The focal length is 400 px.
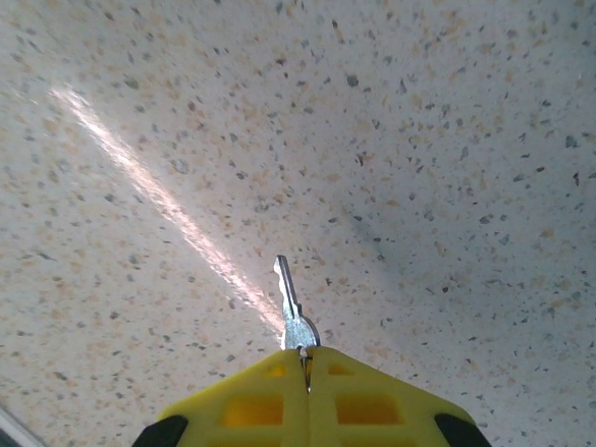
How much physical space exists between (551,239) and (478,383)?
59mm

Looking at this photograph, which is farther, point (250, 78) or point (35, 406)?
point (35, 406)

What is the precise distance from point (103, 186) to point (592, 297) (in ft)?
0.569

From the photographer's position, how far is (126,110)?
5.17 inches

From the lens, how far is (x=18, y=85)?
132mm

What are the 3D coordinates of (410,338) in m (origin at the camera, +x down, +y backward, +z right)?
(0.042, -0.144, 0.041)

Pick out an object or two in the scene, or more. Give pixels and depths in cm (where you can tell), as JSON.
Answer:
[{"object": "speckled beige tabletop", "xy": [465, 127], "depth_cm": 12.4}, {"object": "tiny thin silvery metal key", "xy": [291, 305]}]

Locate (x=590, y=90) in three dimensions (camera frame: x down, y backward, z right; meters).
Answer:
(-0.040, -0.118, 0.089)

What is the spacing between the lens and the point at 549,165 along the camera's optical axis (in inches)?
4.92

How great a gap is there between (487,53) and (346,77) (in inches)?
1.68

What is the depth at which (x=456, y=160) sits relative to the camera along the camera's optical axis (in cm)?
12.7

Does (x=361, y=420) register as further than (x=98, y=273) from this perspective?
No

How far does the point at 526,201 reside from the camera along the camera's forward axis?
0.421ft

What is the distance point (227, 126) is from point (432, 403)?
10.0 cm

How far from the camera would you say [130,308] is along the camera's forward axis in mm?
150

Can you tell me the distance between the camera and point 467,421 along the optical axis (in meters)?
0.061

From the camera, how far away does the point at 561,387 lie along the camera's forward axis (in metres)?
0.144

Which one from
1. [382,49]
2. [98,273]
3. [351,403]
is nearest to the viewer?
[351,403]
